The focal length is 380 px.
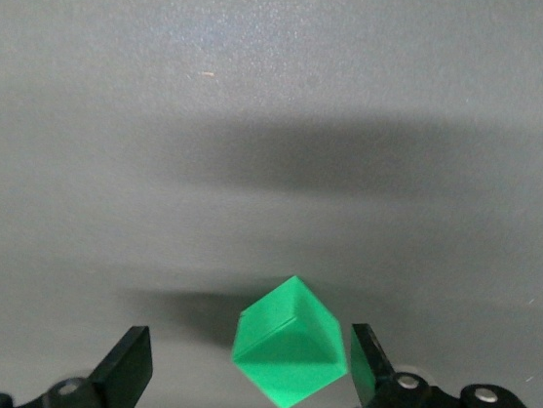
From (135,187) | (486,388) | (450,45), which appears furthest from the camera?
(135,187)

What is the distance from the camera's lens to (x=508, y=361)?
0.183 meters

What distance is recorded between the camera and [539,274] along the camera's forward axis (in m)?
0.169

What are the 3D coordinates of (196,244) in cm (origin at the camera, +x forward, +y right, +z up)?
(17.3, -3.4, -1.9)

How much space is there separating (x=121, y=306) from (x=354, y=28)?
16.3 cm

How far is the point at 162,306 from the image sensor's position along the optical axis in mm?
184

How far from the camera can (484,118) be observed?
0.493 ft

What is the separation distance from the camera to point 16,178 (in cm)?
16.8

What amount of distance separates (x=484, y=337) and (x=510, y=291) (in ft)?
0.086

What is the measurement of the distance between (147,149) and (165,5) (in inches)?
2.23

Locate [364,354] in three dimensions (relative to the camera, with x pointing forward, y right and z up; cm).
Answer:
(12.7, 3.2, -5.1)

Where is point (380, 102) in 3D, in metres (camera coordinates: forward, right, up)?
(0.151, 0.044, 0.040)

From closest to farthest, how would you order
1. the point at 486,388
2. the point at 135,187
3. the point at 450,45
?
the point at 486,388 < the point at 450,45 < the point at 135,187

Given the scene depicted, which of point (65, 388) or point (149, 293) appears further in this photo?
point (149, 293)

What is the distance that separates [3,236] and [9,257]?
0.035ft

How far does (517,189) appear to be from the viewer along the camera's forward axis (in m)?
0.158

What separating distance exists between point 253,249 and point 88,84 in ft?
0.321

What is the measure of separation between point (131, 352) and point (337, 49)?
13.6cm

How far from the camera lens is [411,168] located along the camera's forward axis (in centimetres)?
15.8

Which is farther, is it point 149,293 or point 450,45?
point 149,293

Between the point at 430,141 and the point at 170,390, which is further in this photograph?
the point at 170,390

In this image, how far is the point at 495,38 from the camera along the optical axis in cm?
14.2

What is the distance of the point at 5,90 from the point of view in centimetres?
15.7
